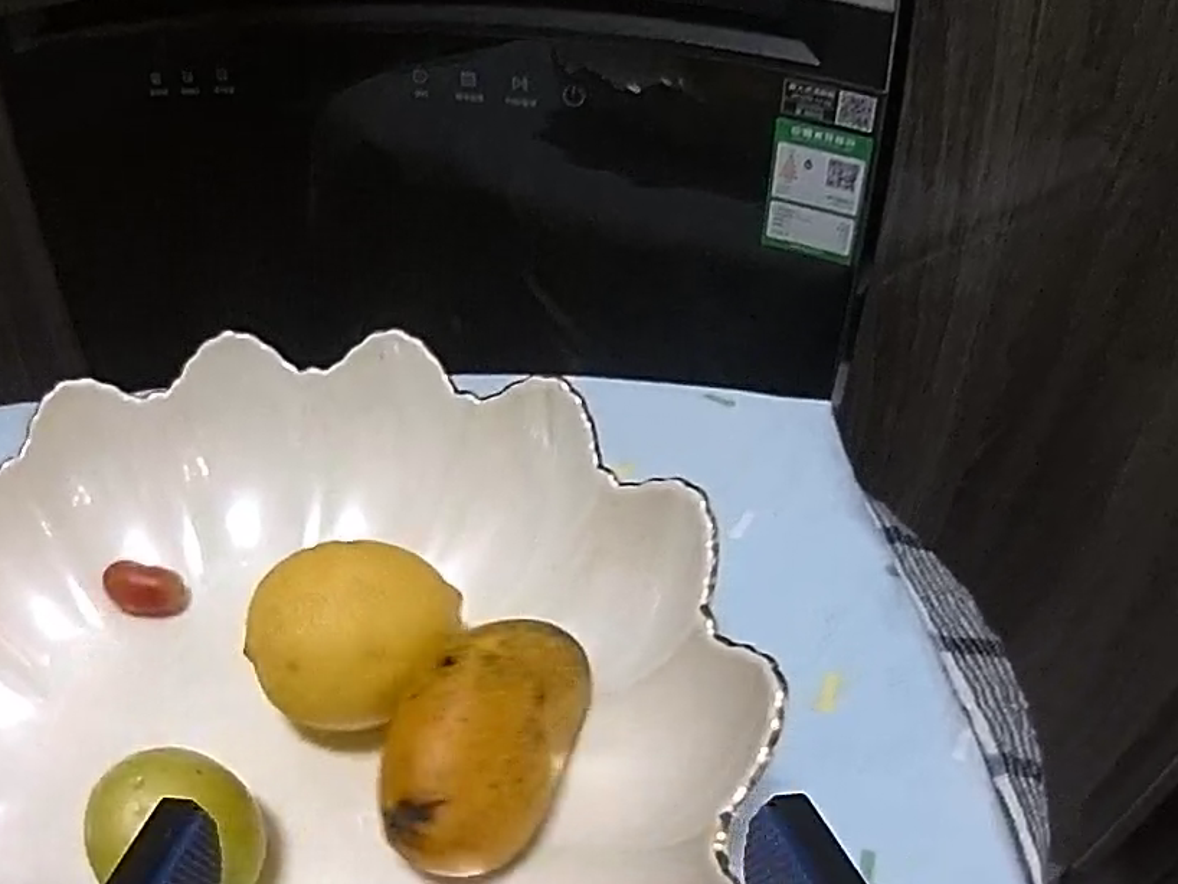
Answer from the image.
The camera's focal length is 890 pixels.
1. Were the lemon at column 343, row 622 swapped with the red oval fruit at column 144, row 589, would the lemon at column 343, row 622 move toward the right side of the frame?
No.
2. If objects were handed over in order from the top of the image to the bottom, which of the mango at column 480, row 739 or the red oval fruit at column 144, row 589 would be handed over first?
The red oval fruit.
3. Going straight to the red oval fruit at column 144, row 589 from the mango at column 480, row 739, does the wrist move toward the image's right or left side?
Left.
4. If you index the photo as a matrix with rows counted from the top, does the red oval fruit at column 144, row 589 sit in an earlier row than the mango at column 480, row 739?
Yes.
